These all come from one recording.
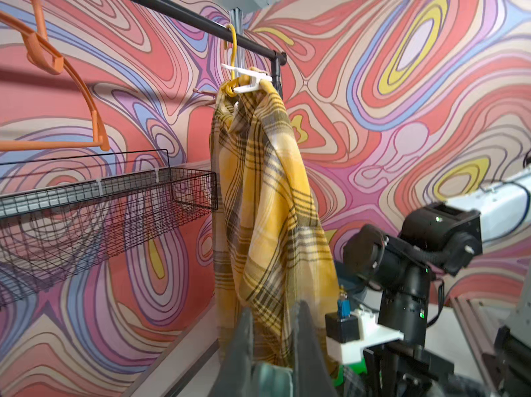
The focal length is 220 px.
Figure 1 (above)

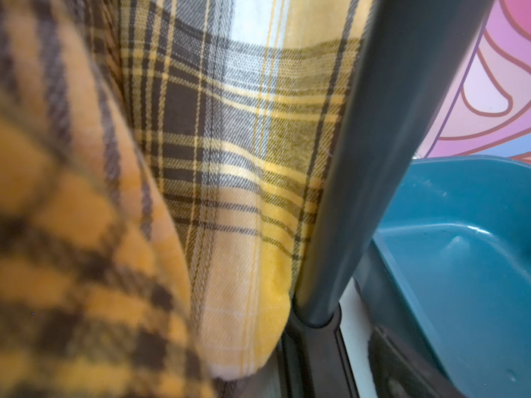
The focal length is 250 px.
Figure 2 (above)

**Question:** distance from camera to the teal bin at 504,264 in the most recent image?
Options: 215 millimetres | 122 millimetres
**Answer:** 215 millimetres

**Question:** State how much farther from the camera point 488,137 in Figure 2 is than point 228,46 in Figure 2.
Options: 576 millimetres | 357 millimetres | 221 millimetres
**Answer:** 221 millimetres

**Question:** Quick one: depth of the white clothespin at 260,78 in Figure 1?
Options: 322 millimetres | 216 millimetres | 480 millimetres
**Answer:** 322 millimetres

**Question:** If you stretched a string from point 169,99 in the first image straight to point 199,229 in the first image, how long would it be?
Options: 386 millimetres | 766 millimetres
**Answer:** 386 millimetres

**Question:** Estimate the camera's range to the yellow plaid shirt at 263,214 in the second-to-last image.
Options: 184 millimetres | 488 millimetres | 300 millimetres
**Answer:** 300 millimetres

